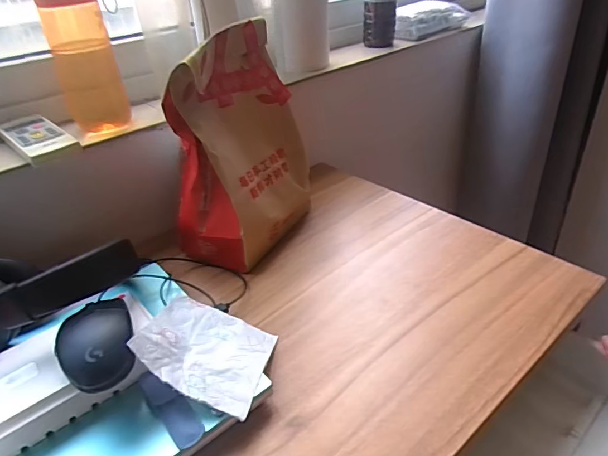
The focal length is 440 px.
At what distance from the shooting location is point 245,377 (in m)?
0.401

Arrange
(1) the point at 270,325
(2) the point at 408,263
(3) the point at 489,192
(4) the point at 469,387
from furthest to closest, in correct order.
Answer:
(3) the point at 489,192 > (2) the point at 408,263 > (1) the point at 270,325 > (4) the point at 469,387

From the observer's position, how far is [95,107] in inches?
22.56

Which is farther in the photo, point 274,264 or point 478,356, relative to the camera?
point 274,264

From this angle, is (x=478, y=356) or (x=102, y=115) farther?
(x=102, y=115)

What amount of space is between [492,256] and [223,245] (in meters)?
0.339

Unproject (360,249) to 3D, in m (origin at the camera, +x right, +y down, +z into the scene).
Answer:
(0.076, 0.029, 0.597)

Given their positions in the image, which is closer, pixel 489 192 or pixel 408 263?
pixel 408 263

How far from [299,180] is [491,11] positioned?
0.640 meters

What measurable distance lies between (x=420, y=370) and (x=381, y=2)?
2.209 feet

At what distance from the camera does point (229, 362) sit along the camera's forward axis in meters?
0.415

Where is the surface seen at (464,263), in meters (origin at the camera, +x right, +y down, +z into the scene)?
(0.200, 0.044, 0.555)

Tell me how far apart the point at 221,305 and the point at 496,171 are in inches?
30.69

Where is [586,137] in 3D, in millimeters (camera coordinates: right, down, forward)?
(687, -219, 1082)

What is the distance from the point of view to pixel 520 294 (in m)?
0.498

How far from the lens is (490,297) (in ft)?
1.637

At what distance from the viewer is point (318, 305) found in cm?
51.2

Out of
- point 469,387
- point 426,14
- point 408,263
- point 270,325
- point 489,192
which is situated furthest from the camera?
point 489,192

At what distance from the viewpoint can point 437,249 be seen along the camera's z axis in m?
0.582

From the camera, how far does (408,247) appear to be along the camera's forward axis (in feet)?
1.931

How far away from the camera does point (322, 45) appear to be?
2.434ft

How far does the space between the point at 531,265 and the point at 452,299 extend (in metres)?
0.119

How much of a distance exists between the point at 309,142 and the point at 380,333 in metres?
0.459
